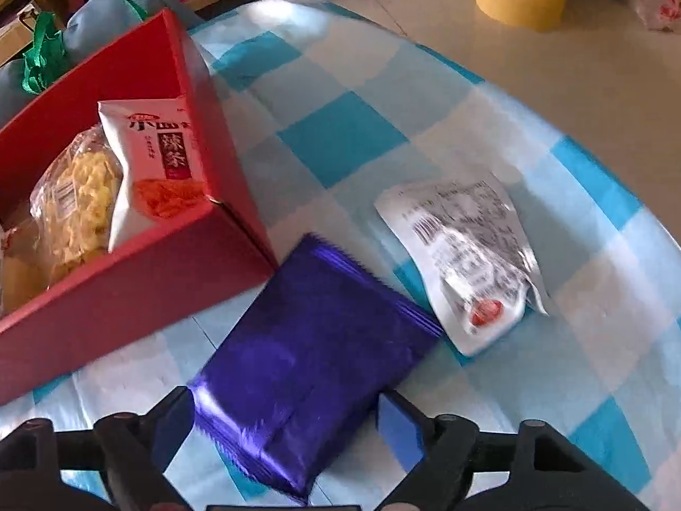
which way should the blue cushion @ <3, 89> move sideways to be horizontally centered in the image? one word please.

right

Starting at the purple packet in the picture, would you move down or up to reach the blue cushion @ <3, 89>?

up

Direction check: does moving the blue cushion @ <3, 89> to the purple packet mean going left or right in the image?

right

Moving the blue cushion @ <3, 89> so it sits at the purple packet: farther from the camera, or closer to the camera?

closer

